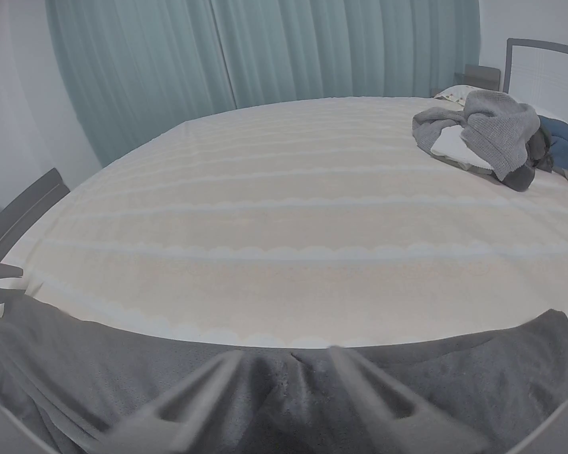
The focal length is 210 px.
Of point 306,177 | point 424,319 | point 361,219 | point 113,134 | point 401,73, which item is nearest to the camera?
point 424,319

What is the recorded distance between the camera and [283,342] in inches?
4.34

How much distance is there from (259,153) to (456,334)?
0.375 meters

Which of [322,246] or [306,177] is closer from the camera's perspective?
[322,246]

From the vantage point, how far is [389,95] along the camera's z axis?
118.9cm

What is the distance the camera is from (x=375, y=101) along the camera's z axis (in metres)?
0.770

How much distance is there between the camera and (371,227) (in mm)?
179

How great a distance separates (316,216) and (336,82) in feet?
4.572

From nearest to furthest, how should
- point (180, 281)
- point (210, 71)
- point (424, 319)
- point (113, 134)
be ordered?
point (424, 319)
point (180, 281)
point (210, 71)
point (113, 134)

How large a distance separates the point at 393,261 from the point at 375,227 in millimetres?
41

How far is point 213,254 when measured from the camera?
0.599 ft

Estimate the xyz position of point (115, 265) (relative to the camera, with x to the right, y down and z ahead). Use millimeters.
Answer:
(-191, 40, 192)

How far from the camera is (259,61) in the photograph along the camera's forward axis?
1.164 meters

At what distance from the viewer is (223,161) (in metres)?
0.375

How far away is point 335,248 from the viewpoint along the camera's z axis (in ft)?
0.547

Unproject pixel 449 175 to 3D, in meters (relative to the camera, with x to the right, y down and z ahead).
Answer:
(0.223, -0.073, 0.235)

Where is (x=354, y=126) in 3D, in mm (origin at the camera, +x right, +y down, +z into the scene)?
(164, -238, 451)

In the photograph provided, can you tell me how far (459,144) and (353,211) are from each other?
0.219 m

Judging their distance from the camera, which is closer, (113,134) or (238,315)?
(238,315)

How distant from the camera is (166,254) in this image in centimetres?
19.3

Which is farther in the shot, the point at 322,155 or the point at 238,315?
the point at 322,155

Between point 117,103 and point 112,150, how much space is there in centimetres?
54.6

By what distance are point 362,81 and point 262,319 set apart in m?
1.538
